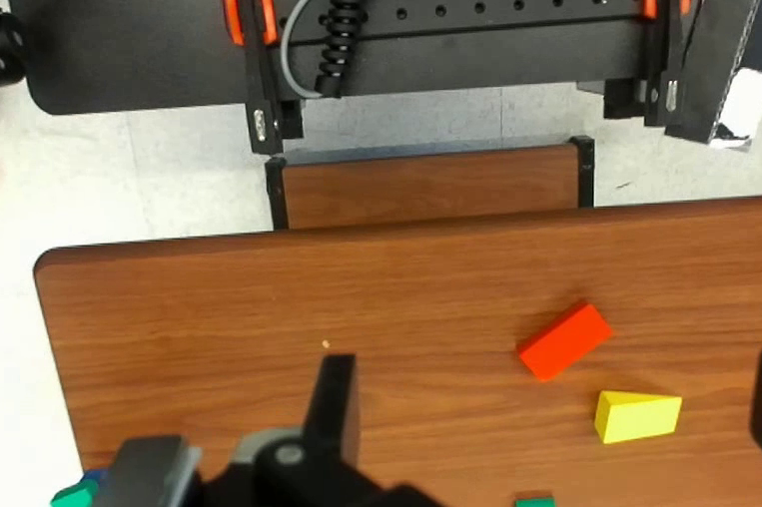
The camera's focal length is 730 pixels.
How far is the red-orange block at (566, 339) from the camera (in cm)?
50.0
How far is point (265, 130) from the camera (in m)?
0.479
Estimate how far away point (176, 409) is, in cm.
52.7
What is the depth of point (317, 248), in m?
0.489
